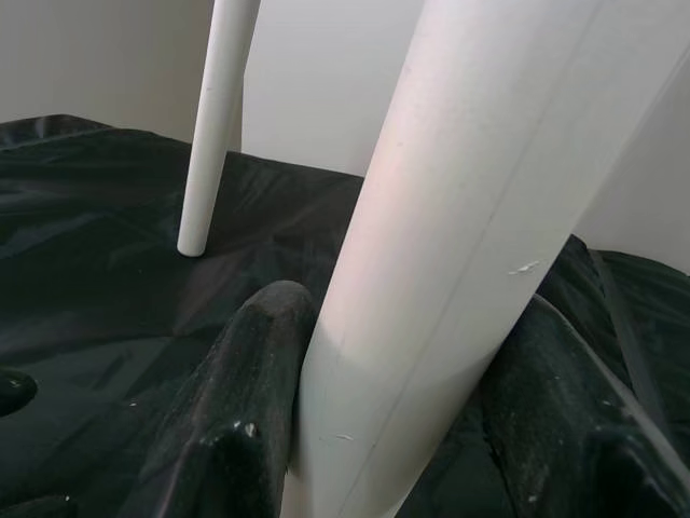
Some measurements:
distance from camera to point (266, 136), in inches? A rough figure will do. From where the picture was taken, point (266, 136) is about 23 inches away.
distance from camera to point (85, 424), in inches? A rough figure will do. From where the picture was taken, point (85, 424) is about 7 inches away.
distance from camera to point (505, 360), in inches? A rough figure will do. From where the picture was taken, point (505, 360) is about 3 inches away.
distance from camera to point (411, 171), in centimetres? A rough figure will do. Looking through the camera, point (411, 171) is about 6 centimetres away.
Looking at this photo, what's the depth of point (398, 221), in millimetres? The camera sees point (398, 221) at a depth of 62 millimetres.
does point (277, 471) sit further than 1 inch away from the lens Yes
